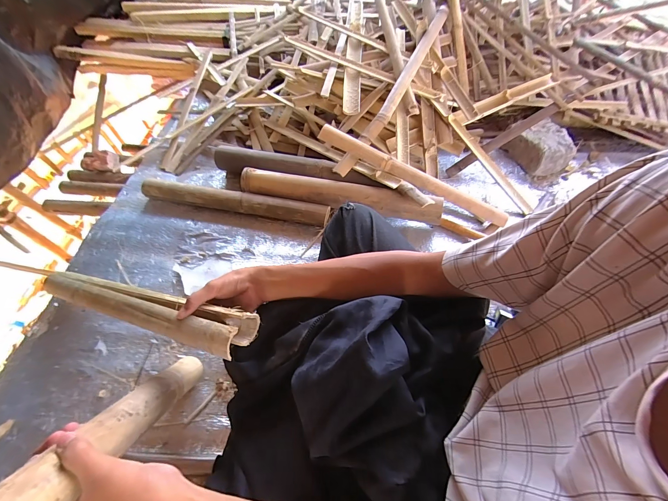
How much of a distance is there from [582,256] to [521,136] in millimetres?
768

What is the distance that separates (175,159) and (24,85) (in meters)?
0.503

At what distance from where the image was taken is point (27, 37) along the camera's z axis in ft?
3.178

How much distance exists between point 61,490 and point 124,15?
1732 millimetres

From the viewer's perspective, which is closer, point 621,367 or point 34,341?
point 621,367

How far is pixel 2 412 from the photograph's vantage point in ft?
1.662

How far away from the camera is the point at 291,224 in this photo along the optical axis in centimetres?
75.3

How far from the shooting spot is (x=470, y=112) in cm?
79.2

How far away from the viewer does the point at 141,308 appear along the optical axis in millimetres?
476

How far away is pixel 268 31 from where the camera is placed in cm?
110.8

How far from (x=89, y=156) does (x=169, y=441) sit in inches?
35.57

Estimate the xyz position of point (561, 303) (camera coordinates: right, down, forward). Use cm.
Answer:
(22.4, 5.2, 28.2)

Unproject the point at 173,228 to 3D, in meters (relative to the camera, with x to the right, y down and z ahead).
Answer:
(-0.415, -0.057, 0.740)

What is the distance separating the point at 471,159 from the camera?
84.1 centimetres

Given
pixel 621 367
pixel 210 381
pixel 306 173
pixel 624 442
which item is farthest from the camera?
pixel 306 173

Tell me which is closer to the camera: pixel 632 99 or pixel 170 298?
pixel 170 298

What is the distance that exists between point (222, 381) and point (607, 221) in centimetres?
60.1

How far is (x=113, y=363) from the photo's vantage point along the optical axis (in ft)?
1.831

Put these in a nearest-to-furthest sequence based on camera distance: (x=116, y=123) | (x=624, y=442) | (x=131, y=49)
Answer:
(x=624, y=442)
(x=131, y=49)
(x=116, y=123)

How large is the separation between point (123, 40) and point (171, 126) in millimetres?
523

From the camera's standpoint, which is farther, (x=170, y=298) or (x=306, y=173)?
(x=306, y=173)

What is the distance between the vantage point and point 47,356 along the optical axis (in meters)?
0.564

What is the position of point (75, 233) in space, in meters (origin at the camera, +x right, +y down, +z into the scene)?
(-1.139, -0.074, 1.263)
